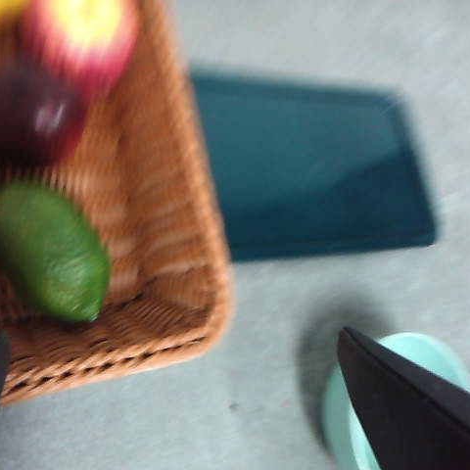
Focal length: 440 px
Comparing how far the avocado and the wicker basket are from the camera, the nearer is the avocado.
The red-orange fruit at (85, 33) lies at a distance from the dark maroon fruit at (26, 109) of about 2.4 inches.
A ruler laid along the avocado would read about 3.4 inches.
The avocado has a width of 2.0 inches.
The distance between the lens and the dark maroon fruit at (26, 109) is 9.3 inches.
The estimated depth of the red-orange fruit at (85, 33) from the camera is 10.1 inches.
